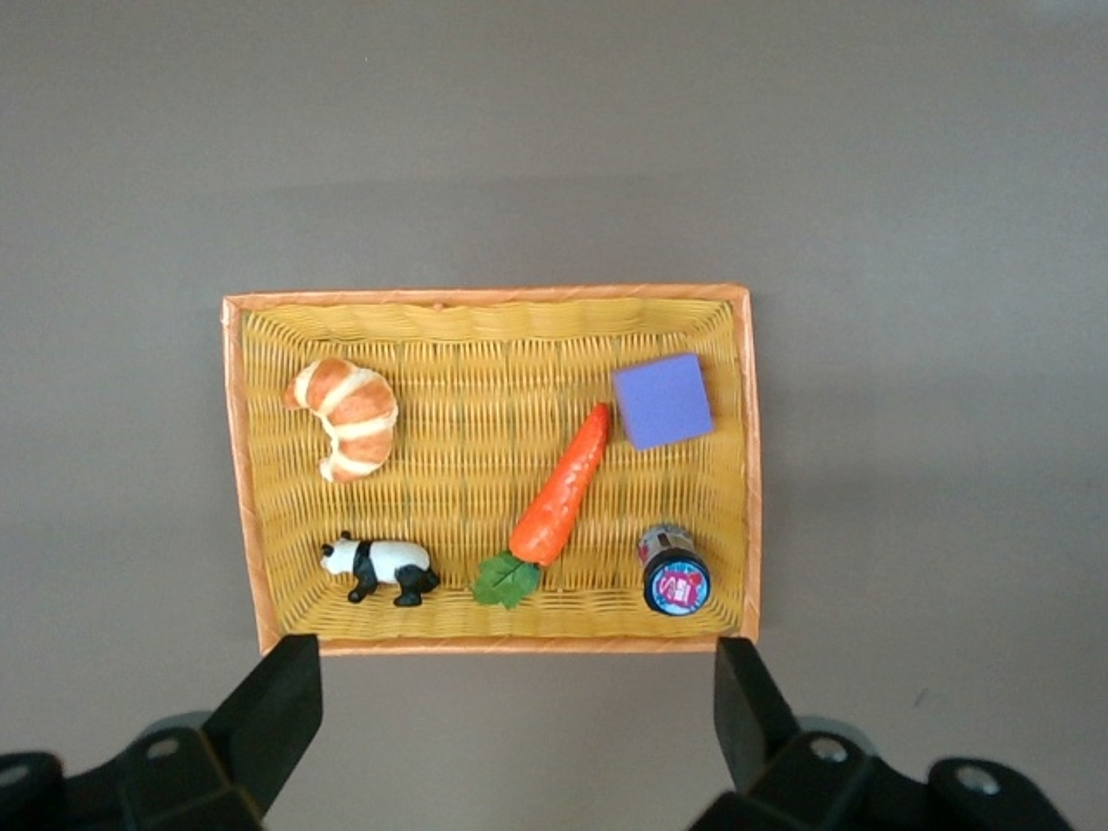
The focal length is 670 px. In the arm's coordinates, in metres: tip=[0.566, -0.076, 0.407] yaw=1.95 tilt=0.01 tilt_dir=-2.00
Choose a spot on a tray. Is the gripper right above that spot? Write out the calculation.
Tray: at (487, 296)
Going straight down, the gripper lands at: (551, 458)
Error right in the image ≈ -0.044 m
Error up in the image ≈ 0.128 m
Image right, in the arm's axes = (cos(yaw), sin(yaw)) = (cos(1.95), sin(1.95)) = (-0.370, 0.929)
Image up, in the arm's axes = (-sin(yaw), cos(yaw)) = (-0.929, -0.370)
Move = error right * image right + error up * image up = -0.044 * (-0.370, 0.929) + 0.128 * (-0.929, -0.370) = (-0.103, -0.088) m
New position = tip + move = (0.566, -0.076) + (-0.103, -0.088) = (0.463, -0.164) m
Distance to move = sqrt((-0.103)^2 + (-0.088)^2) = 0.135 m
Lined up (within 0.02 m)? 0.135 >= 0.02, so no
